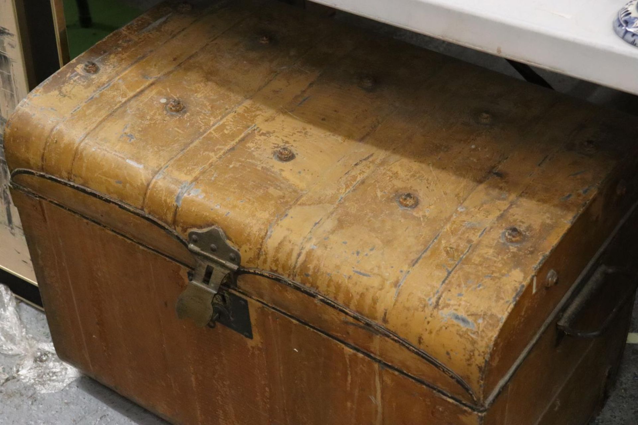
If I drew a straight line from the spot at <425, 96> to the metal latch clasp at <207, 275>, how long would it be? Use a full sentence.
The distance of the spot at <425, 96> from the metal latch clasp at <207, 275> is about 0.36 m.
If I drew a straight line from the spot at <78, 39> to the spot at <168, 300>, how long would it be? Use a full sentence.
The distance of the spot at <78, 39> from the spot at <168, 300> is about 0.51 m.
Answer this for the image: the spot at <78, 39> closer to the camera than the metal latch clasp?
No
If I'm looking through this camera, how far away is the spot at <425, 96>? Use a full sentence.
The distance between the lens and the spot at <425, 96> is 1.67 m.
